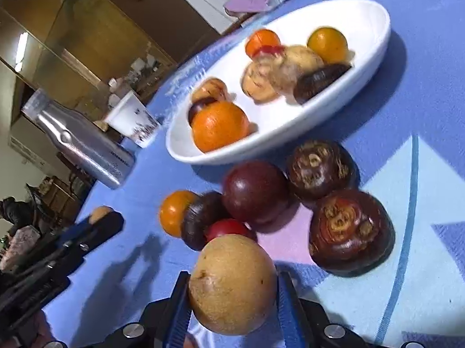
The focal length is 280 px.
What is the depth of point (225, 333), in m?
0.11
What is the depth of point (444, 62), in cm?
13.9
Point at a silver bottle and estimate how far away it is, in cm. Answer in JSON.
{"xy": [75, 136], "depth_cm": 36.9}
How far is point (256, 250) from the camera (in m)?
0.12
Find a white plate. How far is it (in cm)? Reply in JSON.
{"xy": [364, 21], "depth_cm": 19.6}
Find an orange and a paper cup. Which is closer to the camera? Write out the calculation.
Orange: pixel (219, 123), depth ≈ 20.2 cm
Paper cup: pixel (130, 118), depth ≈ 40.8 cm
Depths: 20.2 < 40.8
Closer: orange
